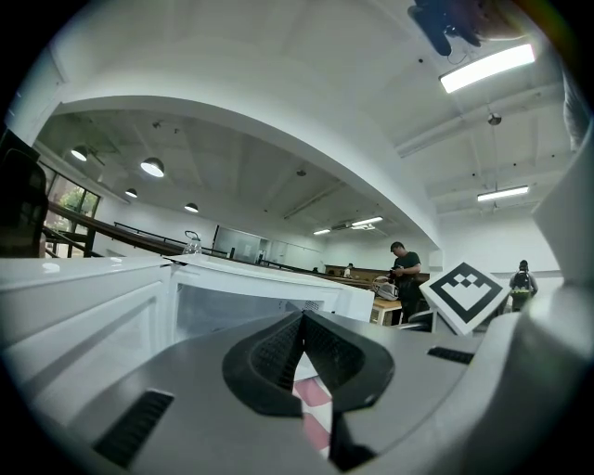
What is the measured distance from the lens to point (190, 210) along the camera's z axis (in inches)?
165.08

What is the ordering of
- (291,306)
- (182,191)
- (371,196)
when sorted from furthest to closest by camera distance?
1. (182,191)
2. (371,196)
3. (291,306)

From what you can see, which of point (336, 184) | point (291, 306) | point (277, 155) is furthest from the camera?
point (336, 184)

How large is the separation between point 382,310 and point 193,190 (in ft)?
20.369

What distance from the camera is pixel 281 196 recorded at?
14.322 feet

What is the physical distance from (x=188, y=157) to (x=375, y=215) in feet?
19.157

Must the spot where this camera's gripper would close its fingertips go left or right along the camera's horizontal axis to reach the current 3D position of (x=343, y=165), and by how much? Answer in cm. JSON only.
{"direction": "right", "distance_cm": 47.1}

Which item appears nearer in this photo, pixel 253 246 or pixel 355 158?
pixel 355 158

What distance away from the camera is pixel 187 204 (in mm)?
4172

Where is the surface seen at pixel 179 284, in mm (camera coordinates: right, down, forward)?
(-175, 65, 163)

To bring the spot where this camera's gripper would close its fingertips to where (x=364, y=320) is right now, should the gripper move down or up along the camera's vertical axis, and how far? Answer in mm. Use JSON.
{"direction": "down", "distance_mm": 142}

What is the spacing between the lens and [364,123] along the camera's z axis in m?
1.725

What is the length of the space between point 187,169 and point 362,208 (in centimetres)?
554.5

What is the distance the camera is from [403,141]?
195.8 centimetres

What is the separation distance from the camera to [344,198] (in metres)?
3.806

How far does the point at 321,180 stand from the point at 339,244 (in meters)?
2.911

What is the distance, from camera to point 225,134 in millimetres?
2330

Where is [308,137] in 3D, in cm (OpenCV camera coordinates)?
(9.3, -100.6, 119.4)

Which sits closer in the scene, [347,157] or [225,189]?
[347,157]

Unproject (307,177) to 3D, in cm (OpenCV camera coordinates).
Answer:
(21.6, -157.4, 334.5)

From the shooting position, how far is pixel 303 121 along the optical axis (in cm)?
120.3

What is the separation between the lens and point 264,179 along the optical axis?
3.686 m

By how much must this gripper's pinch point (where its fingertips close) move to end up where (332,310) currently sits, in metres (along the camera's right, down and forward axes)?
(0.068, 0.105, 0.182)

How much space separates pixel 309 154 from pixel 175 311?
59.88 inches

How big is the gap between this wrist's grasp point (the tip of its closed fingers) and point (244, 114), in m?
1.464

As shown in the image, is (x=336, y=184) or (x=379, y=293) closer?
(x=379, y=293)

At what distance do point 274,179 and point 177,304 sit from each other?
3.929 meters
